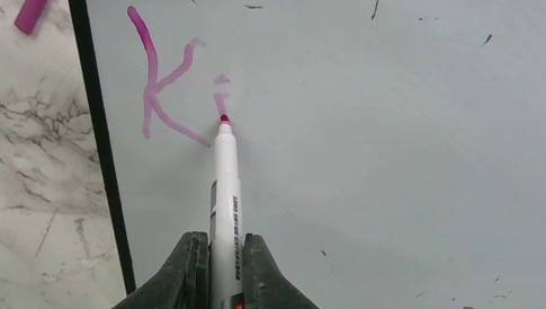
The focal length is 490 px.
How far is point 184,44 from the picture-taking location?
17.5 centimetres

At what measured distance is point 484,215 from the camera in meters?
0.226

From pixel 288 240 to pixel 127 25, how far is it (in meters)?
0.121

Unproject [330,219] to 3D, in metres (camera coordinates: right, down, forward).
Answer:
(0.026, 0.030, 0.225)

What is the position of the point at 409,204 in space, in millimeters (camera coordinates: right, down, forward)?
(61, 23, 221)

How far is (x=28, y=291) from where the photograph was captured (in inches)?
11.03

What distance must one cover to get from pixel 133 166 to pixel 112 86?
0.038 m

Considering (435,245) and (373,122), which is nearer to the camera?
(373,122)

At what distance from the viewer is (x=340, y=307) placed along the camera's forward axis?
0.264m

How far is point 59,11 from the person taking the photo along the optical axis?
335 millimetres

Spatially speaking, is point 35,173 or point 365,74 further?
point 35,173

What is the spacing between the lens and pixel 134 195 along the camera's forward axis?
214mm

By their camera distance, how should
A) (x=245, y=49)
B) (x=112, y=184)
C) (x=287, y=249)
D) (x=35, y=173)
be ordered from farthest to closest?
(x=35, y=173)
(x=287, y=249)
(x=112, y=184)
(x=245, y=49)

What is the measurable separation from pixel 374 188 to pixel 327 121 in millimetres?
42

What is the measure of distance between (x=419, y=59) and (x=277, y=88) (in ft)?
0.170

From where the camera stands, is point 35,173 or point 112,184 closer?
point 112,184

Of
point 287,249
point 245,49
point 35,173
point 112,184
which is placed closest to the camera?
point 245,49

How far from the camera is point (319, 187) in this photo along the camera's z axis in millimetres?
214

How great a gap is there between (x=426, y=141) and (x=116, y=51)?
4.93 inches

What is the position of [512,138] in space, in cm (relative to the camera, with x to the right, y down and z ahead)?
(9.6, -0.6, 20.1)

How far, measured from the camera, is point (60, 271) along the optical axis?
28.6 cm

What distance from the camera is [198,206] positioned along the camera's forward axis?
0.219 m

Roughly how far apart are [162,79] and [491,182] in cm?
14.4
